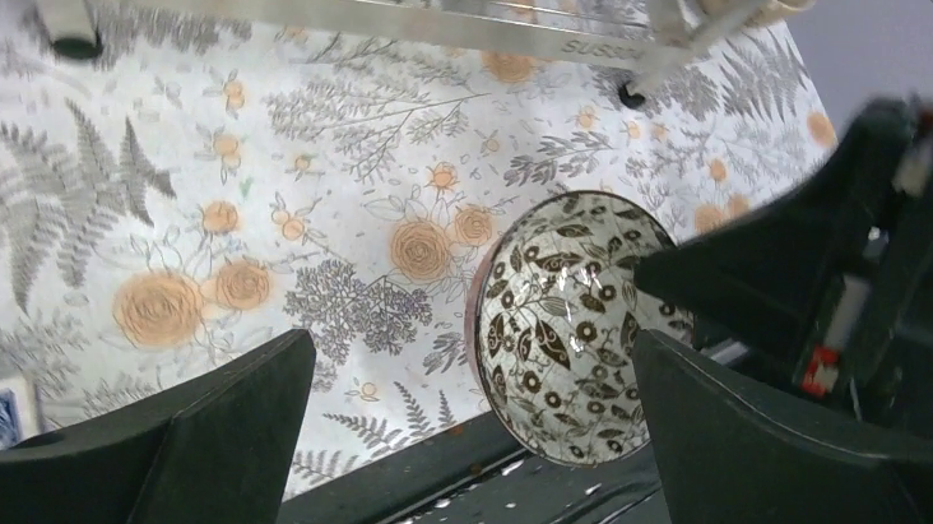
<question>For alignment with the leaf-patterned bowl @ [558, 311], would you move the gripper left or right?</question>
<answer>right</answer>
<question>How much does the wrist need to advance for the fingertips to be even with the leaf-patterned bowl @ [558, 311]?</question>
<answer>about 79mm</answer>
